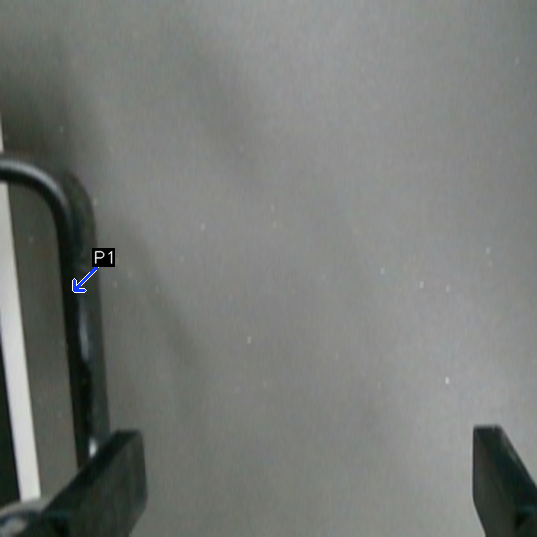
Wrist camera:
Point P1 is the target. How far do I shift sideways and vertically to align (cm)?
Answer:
6.4 cm to the left / 5.3 cm up
